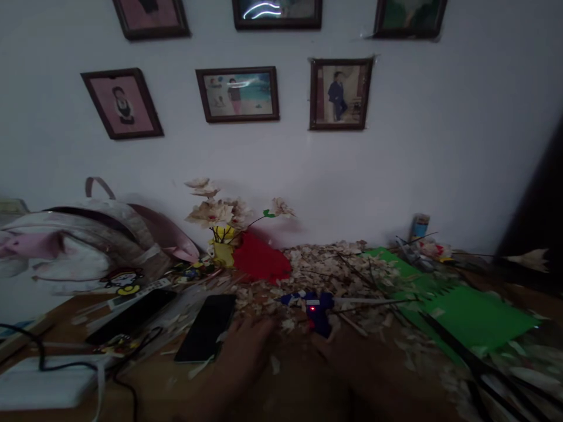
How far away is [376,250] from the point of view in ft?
1.970

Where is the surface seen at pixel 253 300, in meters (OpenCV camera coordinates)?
(-0.067, 0.289, 0.451)

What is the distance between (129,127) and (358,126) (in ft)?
2.115

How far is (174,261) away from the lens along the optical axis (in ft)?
2.070

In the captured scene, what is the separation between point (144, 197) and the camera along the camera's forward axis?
65.1 cm

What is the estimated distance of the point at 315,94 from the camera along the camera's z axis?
1.547 feet

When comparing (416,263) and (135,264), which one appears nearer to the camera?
(135,264)

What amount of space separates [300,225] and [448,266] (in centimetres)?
48.6

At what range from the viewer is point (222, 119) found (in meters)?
0.513

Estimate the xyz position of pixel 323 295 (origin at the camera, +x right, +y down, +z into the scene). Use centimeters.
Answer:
(7.4, 19.7, 31.9)

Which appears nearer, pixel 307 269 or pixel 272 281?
pixel 272 281

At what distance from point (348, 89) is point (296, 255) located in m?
0.645

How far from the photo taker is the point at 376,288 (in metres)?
0.444

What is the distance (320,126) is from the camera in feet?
1.652

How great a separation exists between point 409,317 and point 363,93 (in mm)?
713

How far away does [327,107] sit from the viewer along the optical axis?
0.480m

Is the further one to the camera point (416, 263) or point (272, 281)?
point (416, 263)

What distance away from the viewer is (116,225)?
532 mm

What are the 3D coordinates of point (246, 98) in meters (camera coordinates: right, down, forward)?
(-0.092, -0.392, 0.482)

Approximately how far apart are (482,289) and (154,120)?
1.039 meters

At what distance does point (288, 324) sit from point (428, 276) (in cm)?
43.5
